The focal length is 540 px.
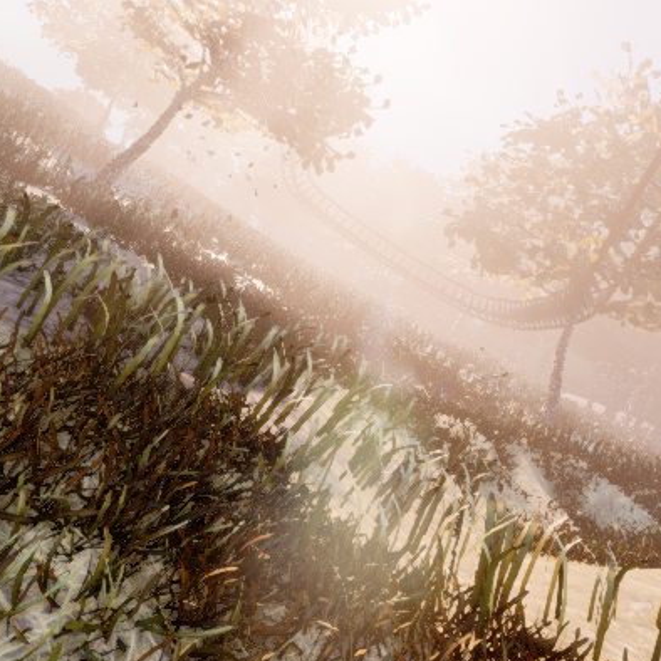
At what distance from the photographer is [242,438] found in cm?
573

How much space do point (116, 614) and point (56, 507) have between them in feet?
2.23

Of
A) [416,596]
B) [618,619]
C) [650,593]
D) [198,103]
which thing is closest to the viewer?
[416,596]

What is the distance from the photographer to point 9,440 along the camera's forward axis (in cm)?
313

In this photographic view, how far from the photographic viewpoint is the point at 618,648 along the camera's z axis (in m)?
5.16

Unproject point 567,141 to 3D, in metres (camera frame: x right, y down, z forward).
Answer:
(12.05, -9.61, 24.97)

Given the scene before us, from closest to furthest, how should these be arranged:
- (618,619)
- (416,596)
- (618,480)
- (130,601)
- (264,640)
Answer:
(130,601) < (264,640) < (416,596) < (618,619) < (618,480)

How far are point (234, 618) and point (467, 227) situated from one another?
28.5 meters

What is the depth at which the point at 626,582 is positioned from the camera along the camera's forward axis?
7382 mm

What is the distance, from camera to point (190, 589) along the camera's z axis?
11.3 ft

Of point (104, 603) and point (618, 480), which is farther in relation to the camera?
point (618, 480)

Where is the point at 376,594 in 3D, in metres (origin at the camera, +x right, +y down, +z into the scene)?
(0.40, 2.03, 4.48)

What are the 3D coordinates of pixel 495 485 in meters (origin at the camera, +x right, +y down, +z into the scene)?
(4.06, 3.65, 13.09)

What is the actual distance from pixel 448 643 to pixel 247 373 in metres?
5.05

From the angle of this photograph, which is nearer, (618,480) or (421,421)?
(421,421)

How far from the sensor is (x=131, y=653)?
9.90 ft

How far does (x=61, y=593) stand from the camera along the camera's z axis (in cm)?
294

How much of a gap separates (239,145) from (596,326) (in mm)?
53787

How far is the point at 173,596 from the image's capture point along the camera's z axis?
342 cm

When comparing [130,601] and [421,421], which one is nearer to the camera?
[130,601]

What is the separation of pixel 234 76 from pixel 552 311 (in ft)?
74.9

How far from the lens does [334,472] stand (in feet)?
25.8

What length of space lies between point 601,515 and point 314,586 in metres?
13.1
